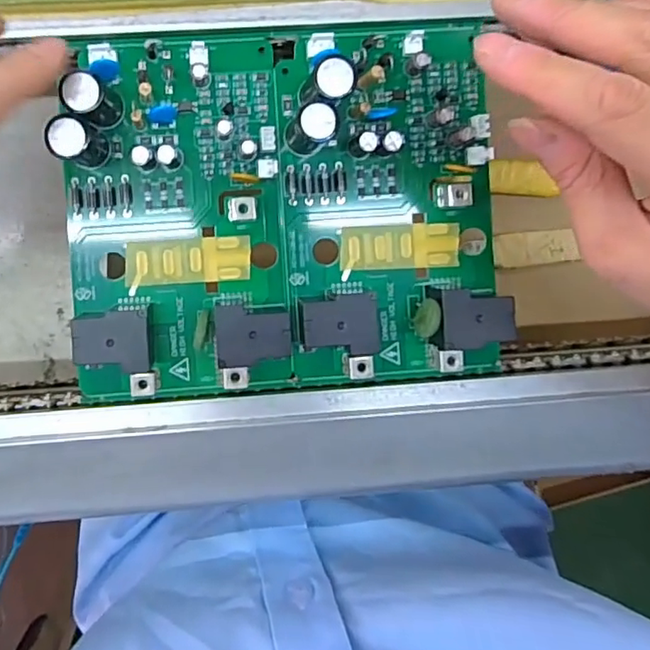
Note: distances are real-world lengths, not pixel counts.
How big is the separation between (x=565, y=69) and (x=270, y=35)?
0.129 meters

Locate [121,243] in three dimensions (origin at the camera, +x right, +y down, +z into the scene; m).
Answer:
(-0.093, -0.038, 0.237)

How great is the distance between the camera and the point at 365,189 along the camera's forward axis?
0.831 feet

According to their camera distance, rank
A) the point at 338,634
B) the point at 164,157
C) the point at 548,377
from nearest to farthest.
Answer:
the point at 164,157
the point at 338,634
the point at 548,377

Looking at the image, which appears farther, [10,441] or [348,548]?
[348,548]

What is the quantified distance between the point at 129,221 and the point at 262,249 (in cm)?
6.1

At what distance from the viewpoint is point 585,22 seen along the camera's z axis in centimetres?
16.5

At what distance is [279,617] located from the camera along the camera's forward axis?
24.7 centimetres

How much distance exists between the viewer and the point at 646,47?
6.35 inches

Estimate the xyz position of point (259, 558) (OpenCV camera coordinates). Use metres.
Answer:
(-0.033, 0.103, 0.274)

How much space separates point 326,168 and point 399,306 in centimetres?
7.3

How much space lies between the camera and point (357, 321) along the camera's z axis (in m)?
0.244

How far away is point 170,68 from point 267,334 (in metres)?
0.126

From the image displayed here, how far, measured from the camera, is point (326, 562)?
275 mm

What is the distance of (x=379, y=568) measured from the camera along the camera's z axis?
10.89 inches

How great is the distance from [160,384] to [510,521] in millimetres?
263

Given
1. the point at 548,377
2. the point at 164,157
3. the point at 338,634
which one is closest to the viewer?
the point at 164,157

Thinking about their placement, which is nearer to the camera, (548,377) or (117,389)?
(117,389)

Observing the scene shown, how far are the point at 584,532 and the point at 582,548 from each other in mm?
34

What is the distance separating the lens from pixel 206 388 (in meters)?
0.257

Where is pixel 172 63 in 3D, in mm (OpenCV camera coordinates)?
(-69, -118, 226)

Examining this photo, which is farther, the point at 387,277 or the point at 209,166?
the point at 387,277

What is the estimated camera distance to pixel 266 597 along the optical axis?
255 millimetres
